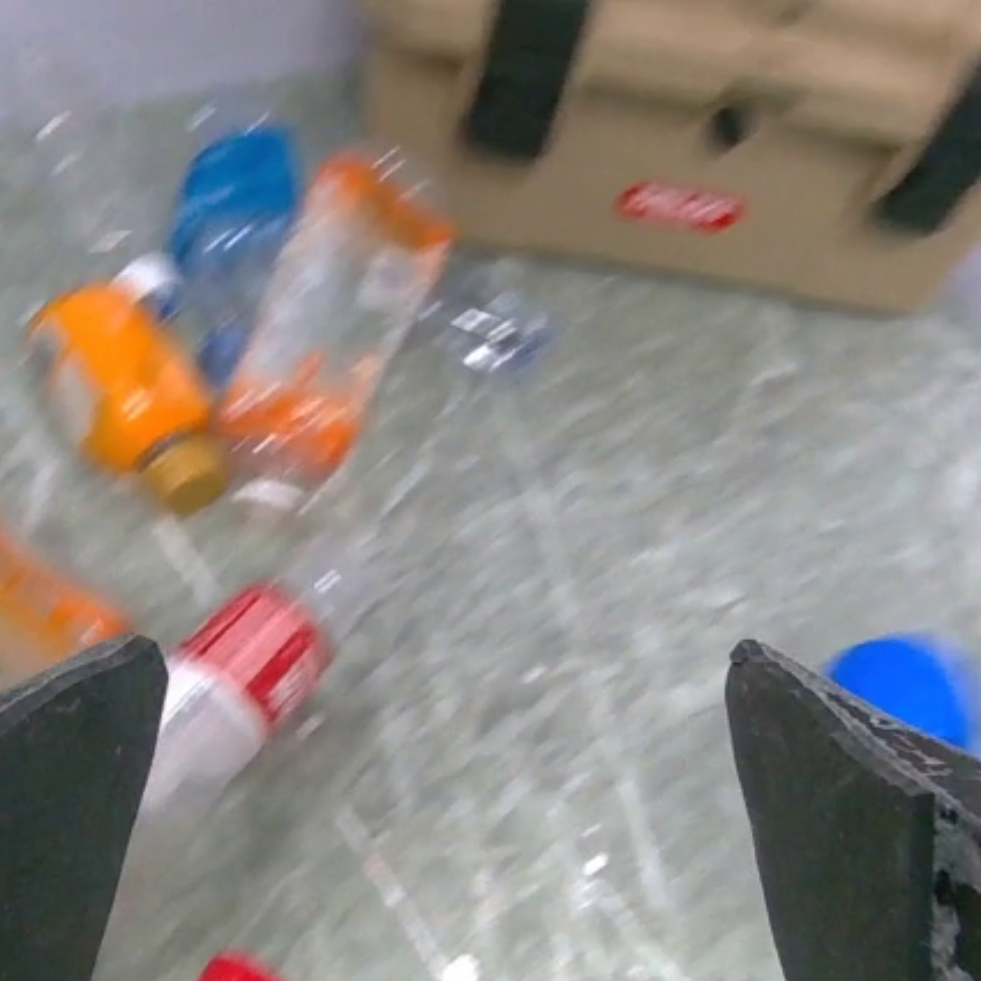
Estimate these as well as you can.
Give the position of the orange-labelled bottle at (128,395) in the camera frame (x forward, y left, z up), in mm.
(467, 166, 67)
